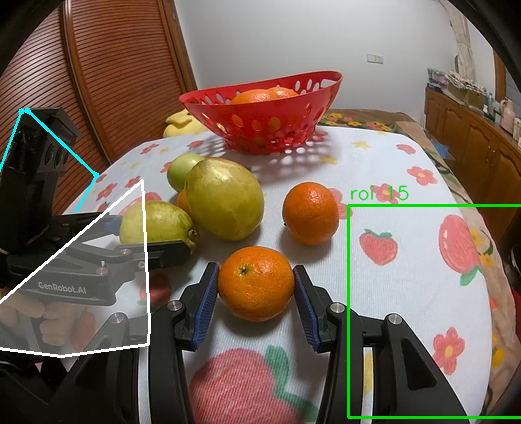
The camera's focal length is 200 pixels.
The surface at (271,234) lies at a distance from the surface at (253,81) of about 2162 millimeters.
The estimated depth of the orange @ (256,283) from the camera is 99 millimeters.
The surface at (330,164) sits 233 millimeters from the camera.
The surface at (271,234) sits 171 millimeters from the camera.
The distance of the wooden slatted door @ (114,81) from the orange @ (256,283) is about 1087 millimeters.
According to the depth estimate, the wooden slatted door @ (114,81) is 615 millimeters from the camera.
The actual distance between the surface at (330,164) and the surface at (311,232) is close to 136 millimeters.
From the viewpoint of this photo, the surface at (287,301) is 105 millimeters away.
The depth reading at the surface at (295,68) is 1573 millimeters.
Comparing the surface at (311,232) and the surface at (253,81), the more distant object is the surface at (253,81).
